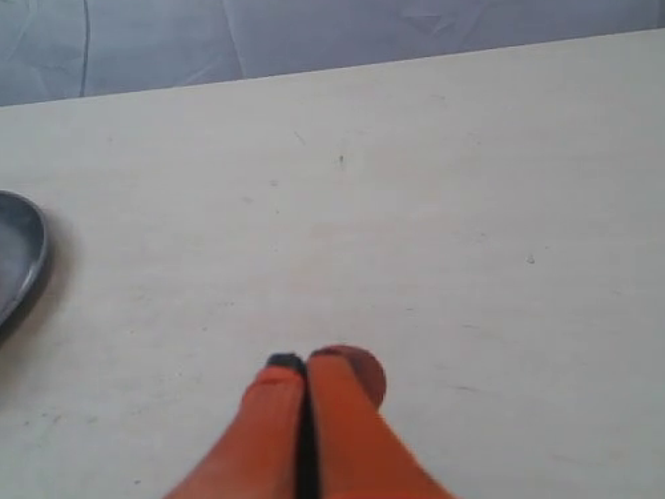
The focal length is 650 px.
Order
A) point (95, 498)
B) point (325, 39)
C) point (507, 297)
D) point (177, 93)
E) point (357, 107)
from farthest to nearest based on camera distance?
point (325, 39), point (177, 93), point (357, 107), point (507, 297), point (95, 498)

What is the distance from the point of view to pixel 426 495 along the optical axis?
0.07 m

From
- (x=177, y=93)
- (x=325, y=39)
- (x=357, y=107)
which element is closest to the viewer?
(x=357, y=107)

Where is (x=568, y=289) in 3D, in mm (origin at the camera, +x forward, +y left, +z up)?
(377, -133, -22)

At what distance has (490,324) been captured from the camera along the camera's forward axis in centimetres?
36.6

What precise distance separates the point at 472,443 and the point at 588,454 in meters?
0.05

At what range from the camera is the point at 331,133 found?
574mm

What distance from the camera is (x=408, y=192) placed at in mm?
481

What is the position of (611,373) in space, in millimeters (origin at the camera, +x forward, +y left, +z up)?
(328, -135, -60)

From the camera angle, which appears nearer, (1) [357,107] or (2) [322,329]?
(2) [322,329]

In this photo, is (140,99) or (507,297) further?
(140,99)

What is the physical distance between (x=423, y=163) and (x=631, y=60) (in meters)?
0.23

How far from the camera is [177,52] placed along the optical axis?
2.772ft

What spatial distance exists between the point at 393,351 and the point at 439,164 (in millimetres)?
195

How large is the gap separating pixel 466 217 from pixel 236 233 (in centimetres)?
16.4

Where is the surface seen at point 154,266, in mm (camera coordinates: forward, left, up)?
(460, 126, -12)

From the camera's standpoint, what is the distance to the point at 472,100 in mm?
579

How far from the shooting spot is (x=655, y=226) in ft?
1.34

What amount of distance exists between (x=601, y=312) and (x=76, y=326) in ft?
1.04

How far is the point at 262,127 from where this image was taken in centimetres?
60.7

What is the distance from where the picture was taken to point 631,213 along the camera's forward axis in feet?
1.38

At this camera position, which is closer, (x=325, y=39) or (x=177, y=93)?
(x=177, y=93)

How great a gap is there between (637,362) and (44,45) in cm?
83.2
